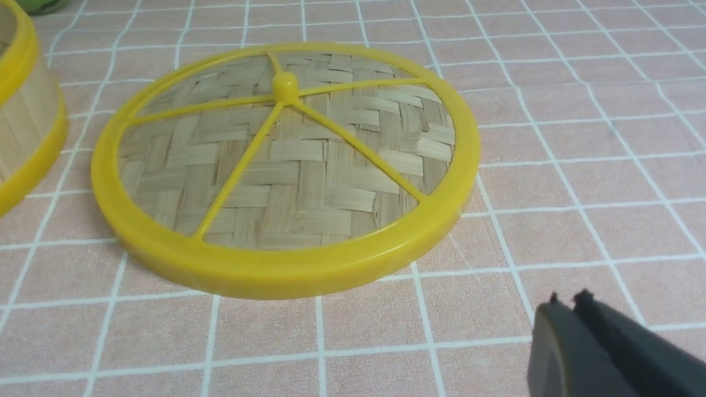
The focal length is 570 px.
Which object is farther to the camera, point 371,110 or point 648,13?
point 648,13

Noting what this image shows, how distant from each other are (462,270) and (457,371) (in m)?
0.06

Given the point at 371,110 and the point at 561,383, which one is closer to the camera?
the point at 561,383

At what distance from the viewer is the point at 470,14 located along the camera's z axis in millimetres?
488

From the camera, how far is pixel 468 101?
39.1 centimetres

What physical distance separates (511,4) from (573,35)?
0.227ft

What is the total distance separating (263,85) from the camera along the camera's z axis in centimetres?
34.5

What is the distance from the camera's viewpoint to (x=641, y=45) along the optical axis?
44.2 centimetres

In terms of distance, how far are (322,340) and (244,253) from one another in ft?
0.18

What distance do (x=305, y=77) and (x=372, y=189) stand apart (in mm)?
103

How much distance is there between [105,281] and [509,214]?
210 millimetres

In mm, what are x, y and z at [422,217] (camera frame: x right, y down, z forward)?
(34, 9, 281)

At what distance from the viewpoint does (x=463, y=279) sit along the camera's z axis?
10.98 inches

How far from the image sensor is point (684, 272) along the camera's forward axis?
281mm

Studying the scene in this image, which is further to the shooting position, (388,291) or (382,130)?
(382,130)

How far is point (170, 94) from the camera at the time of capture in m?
0.36

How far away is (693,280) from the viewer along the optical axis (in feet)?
0.91

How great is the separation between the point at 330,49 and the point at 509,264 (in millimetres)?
202

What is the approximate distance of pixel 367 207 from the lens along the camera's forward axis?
0.28 m

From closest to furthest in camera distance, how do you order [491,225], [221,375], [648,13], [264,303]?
1. [221,375]
2. [264,303]
3. [491,225]
4. [648,13]

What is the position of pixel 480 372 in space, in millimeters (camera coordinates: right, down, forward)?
(53, 73, 242)

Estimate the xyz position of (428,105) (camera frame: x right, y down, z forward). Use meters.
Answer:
(0.046, -0.056, 0.350)

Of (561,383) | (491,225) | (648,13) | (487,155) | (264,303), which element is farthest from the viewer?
(648,13)
